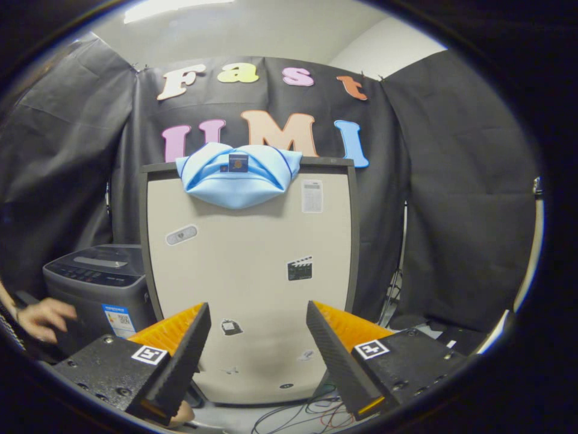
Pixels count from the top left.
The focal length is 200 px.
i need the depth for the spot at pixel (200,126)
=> approximately 71.9 centimetres
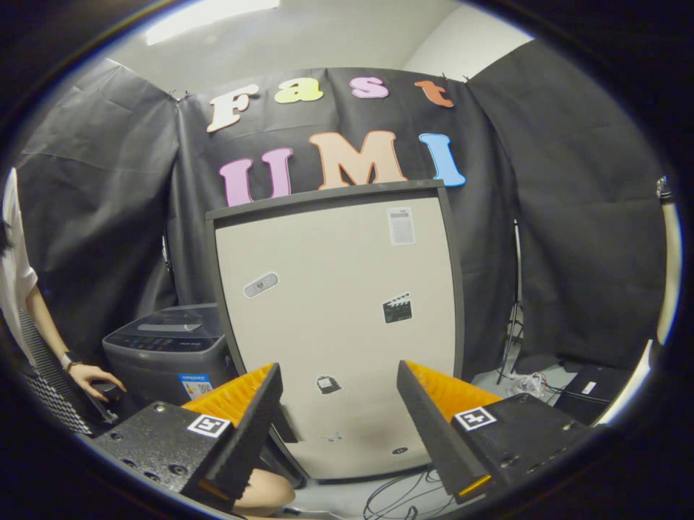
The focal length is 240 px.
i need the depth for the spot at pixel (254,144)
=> approximately 73.0 centimetres
